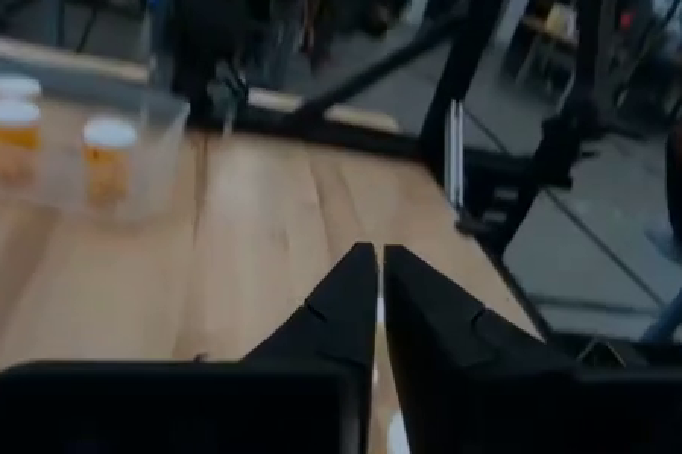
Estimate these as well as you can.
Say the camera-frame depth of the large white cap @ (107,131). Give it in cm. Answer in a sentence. I'd say 45.3 cm.
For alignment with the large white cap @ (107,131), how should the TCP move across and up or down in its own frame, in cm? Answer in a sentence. Move the gripper 22.9 cm left and 5.0 cm down.
